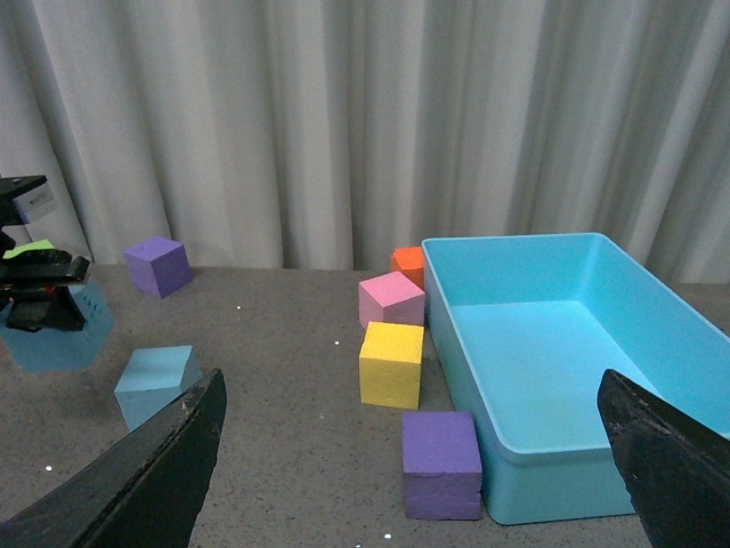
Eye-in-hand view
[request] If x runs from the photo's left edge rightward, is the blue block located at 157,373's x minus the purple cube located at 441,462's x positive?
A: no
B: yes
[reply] A
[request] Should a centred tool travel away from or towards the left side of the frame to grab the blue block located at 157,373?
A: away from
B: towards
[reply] B
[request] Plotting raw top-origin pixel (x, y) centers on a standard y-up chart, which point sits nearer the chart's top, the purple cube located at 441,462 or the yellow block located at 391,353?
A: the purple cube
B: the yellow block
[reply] A
